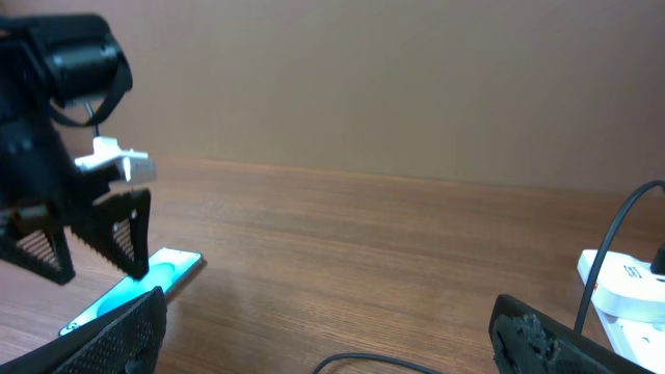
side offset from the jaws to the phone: 19 centimetres left
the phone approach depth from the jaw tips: 26 centimetres
